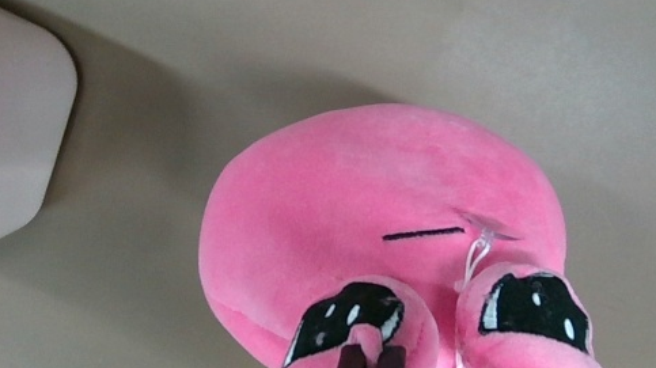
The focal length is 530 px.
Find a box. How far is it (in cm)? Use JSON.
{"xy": [11, 126], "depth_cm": 37.6}
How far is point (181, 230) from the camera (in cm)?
49.2
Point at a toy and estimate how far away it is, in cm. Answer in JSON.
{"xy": [379, 208], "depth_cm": 22.4}
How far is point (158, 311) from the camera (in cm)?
51.2
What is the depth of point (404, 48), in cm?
44.7
